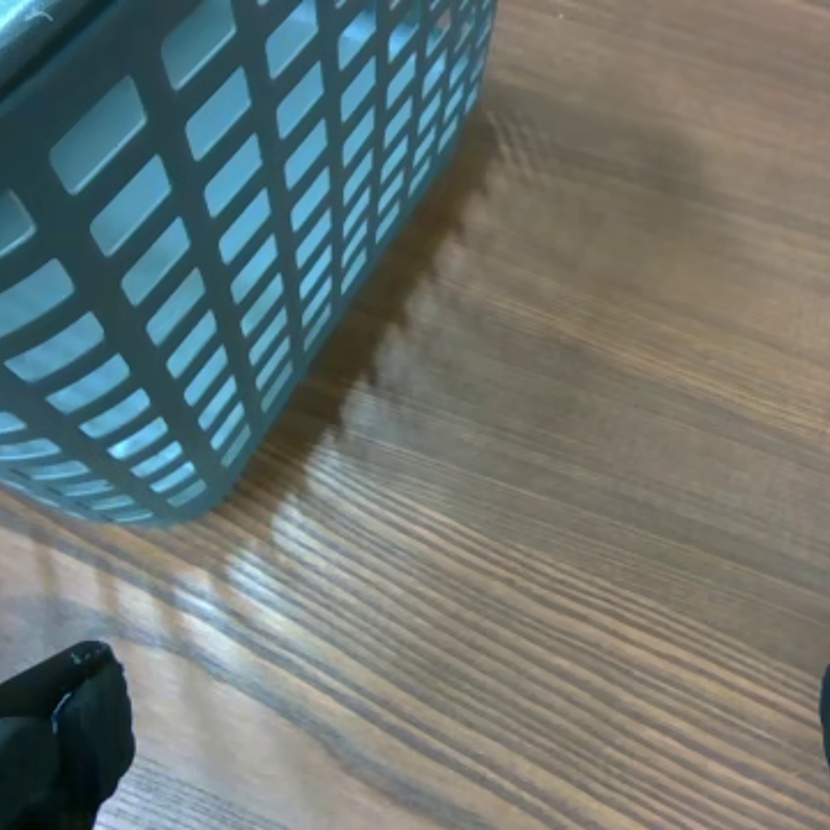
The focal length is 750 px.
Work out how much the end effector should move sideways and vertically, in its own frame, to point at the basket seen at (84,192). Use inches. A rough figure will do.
Left: 3 in / up: 2 in.

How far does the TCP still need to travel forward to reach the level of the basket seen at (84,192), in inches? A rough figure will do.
4 in.

